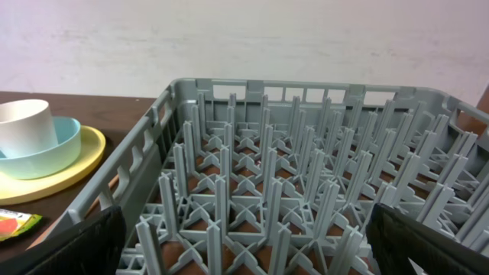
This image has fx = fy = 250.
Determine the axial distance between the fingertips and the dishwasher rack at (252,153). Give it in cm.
27.3
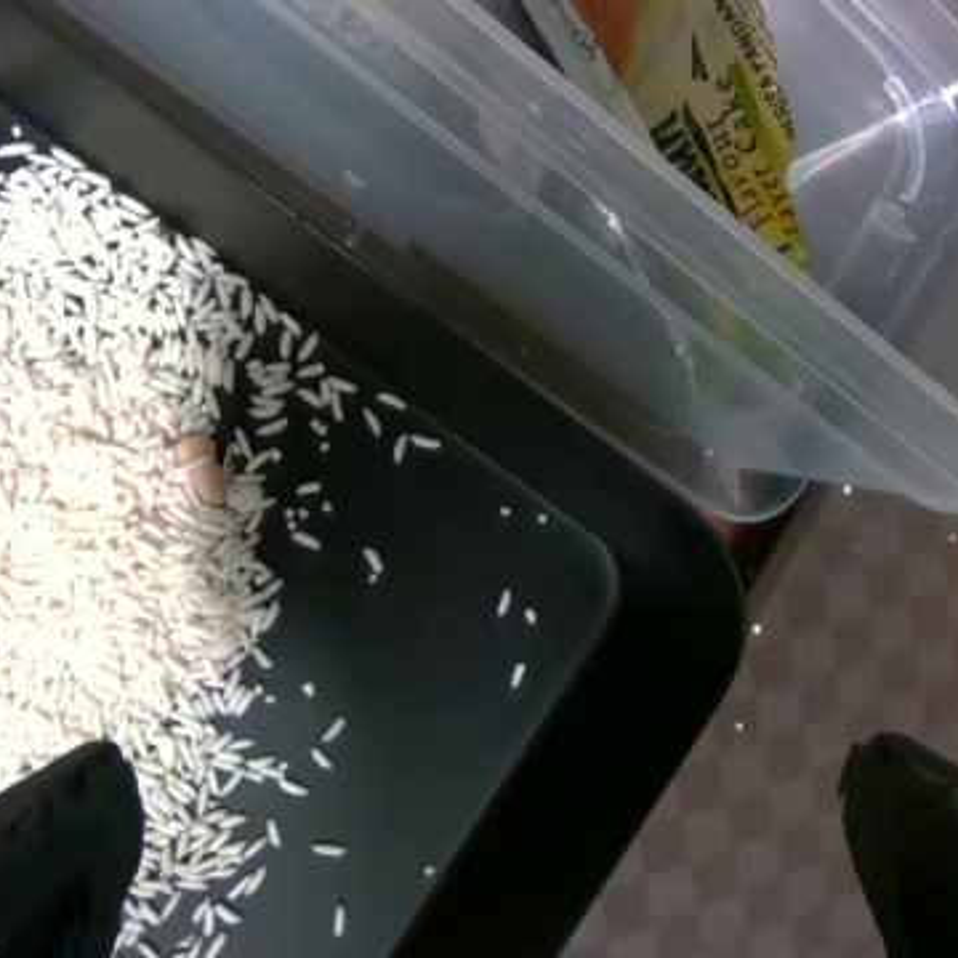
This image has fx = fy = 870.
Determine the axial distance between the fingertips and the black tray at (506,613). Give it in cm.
9.8
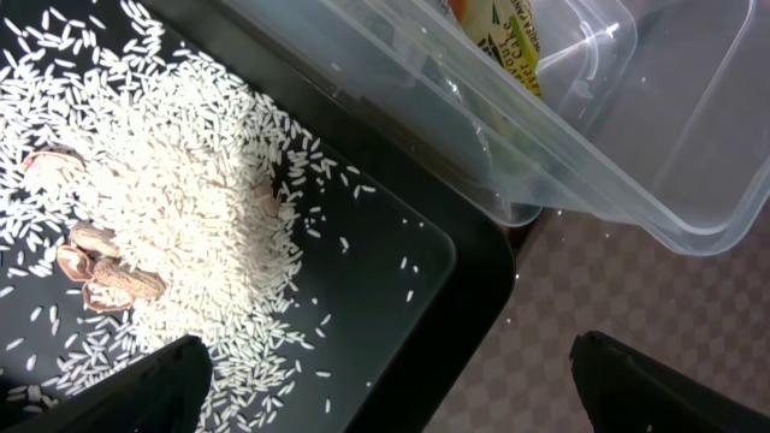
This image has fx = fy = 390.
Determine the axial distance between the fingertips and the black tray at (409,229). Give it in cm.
10.7
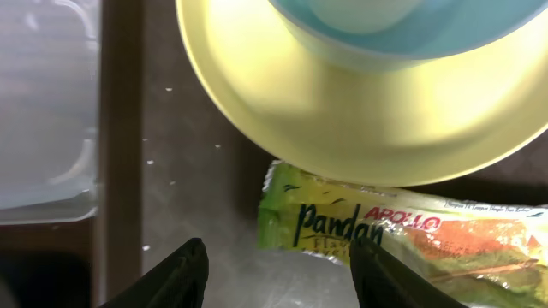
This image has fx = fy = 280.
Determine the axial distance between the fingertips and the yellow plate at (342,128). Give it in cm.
5.5
